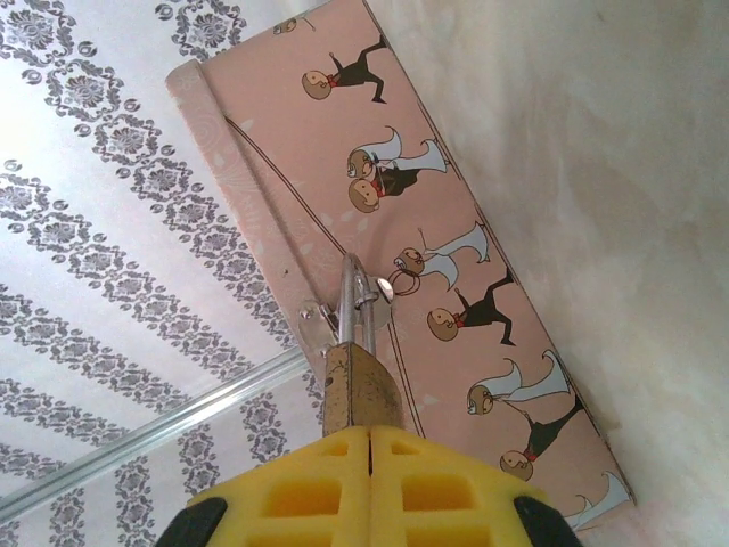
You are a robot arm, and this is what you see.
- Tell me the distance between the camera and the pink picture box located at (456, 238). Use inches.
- ~6.6 inches
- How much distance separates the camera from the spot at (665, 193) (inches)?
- ~3.0 inches
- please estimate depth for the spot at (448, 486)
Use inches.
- ~2.8 inches
